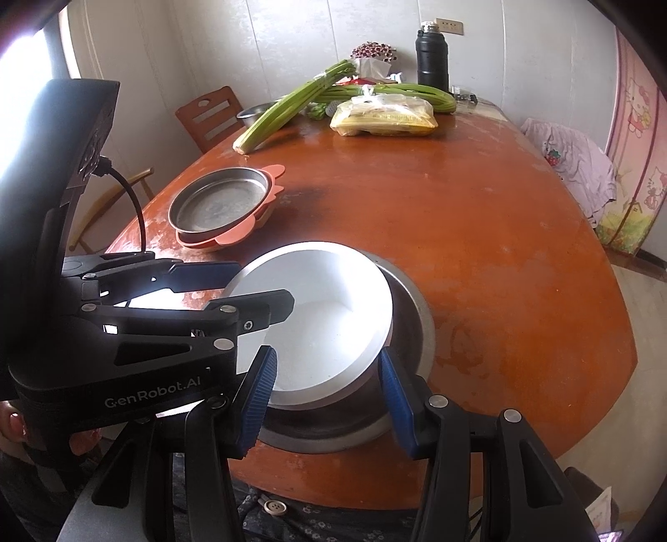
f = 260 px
the white bowl seen at x=334, y=317 observed depth ... 16 centimeters.
